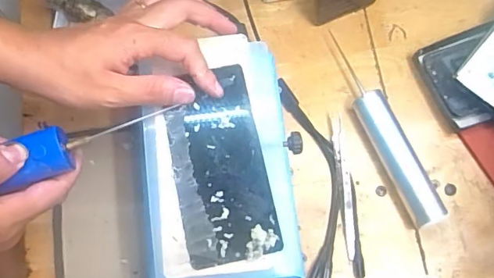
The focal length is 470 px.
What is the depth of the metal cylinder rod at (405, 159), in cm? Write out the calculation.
Endpoints: (363, 93), (433, 222)
Real size: about 15.0 cm
Size in the image = sqrt((433 - 363)^2 + (222 - 93)^2) = 147 px
Depth = focal length * real size / size in the image = 470 * 15.0 / 147 = 48.0 cm
